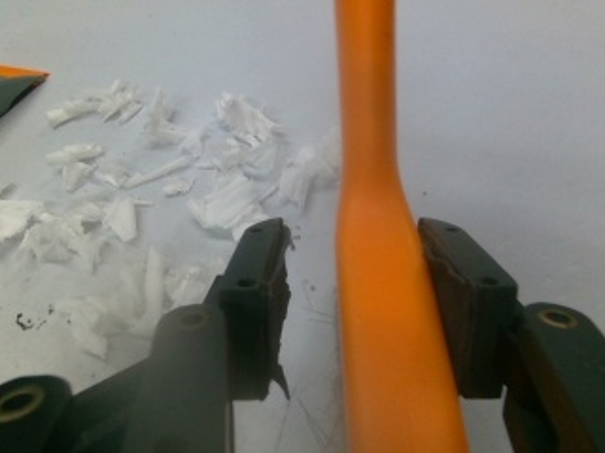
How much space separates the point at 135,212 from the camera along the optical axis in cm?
21.2

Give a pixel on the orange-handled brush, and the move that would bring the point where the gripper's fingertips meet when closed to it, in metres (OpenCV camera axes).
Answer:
[382,274], offset (0.004, 0.003, -0.029)

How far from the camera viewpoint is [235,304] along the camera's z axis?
2.93 inches

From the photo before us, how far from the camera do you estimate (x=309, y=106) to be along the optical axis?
230 mm

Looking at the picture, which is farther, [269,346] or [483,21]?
[483,21]

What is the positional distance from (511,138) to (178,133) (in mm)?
179

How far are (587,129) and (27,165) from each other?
1.014 feet

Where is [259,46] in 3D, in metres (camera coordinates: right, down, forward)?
(-0.028, -0.120, 0.274)

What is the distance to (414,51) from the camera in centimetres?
23.8

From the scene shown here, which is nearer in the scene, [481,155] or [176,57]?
[481,155]

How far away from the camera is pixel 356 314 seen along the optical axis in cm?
7.9

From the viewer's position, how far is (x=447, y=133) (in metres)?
0.200

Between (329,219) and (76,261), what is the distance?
0.126 metres

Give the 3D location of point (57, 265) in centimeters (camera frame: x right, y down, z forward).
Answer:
(-12.1, 1.9, 20.6)

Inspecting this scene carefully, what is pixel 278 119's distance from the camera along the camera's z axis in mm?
230

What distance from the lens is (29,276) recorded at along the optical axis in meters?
0.207

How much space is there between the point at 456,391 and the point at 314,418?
8.2cm
